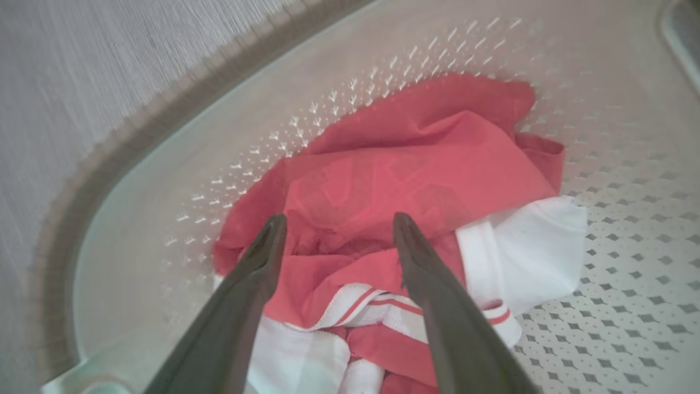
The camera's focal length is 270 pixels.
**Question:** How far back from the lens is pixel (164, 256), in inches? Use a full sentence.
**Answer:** Relative to the camera, pixel (164, 256) sits at a depth of 5.5 inches.

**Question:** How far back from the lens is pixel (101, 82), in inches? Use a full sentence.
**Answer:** Relative to the camera, pixel (101, 82) sits at a depth of 10.5 inches.

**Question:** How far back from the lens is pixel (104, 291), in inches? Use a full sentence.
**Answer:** Relative to the camera, pixel (104, 291) sits at a depth of 4.4 inches.

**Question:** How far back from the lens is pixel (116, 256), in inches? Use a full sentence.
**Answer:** Relative to the camera, pixel (116, 256) sits at a depth of 4.5 inches.

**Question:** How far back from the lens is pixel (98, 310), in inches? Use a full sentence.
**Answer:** Relative to the camera, pixel (98, 310) sits at a depth of 4.3 inches.

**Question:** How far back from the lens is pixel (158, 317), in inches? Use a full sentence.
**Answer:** Relative to the camera, pixel (158, 317) sits at a depth of 5.4 inches.

